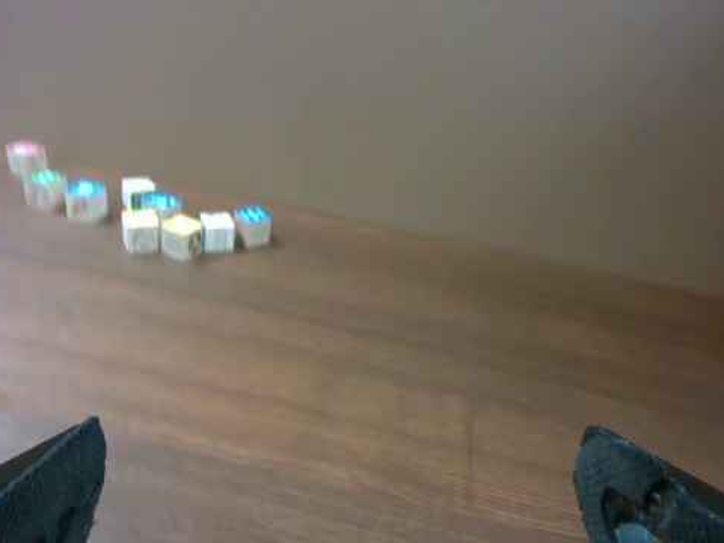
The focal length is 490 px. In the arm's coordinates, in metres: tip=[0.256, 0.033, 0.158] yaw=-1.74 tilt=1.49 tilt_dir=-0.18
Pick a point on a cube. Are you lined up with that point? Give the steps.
Cube: at (183, 240)
Spot straight below the gripper: below the picture
Offset right in the picture ~ -0.130 m
Offset up in the picture ~ 0.354 m
Picture right, in the arm's axes = (cos(yaw), sin(yaw)) = (cos(-1.74), sin(-1.74)) = (-0.168, -0.986)
Picture up, in the arm's axes = (-sin(yaw), cos(yaw)) = (0.986, -0.168)
Move = offset right * picture right + offset up * picture up = -0.130 * (-0.168, -0.986) + 0.354 * (0.986, -0.168) = (0.371, 0.069) m
Goal = tip + move = (0.256, 0.033) + (0.371, 0.069) = (0.627, 0.102) m
Distance to move = sqrt(0.371**2 + 0.069**2) = 0.377 m
Lined up (within 0.02 m)? 0.377 >= 0.02, so no
